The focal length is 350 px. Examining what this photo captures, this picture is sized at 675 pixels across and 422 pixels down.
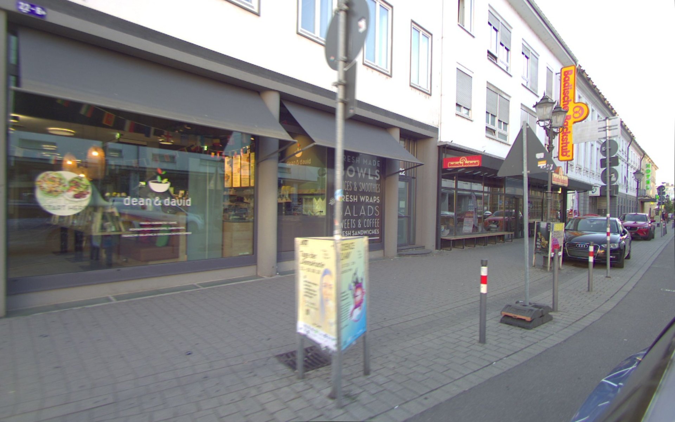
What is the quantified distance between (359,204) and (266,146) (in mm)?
3546

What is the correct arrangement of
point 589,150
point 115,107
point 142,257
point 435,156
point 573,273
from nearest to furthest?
point 115,107 < point 573,273 < point 142,257 < point 435,156 < point 589,150

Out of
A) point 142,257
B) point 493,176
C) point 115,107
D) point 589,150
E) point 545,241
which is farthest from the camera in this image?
point 589,150

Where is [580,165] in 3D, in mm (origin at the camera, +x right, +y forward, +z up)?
(18728, 26401, 3022)

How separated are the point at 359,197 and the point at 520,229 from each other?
12.2 meters

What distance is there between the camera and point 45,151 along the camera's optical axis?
738 inches

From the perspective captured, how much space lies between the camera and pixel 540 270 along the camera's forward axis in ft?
29.4

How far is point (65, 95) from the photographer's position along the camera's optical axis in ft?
13.6

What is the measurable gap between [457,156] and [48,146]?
2115 centimetres

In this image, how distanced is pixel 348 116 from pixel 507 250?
11.5m

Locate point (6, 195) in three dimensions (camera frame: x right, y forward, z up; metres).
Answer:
(-4.37, 4.68, 0.15)

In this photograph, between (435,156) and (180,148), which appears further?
(435,156)

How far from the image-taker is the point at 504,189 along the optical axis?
16.7 meters

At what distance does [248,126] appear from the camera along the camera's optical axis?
6026 mm

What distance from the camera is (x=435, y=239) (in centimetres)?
1216

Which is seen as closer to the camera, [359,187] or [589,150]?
[359,187]

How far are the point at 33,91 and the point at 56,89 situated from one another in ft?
0.96

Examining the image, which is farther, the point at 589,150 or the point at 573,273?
the point at 589,150

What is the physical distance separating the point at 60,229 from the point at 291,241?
7.44 meters

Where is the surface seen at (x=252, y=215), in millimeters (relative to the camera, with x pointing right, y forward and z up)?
(-1775, 7748, -170)

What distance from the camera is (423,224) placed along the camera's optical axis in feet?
39.9

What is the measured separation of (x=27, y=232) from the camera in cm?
976

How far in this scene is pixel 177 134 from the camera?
24.3 ft
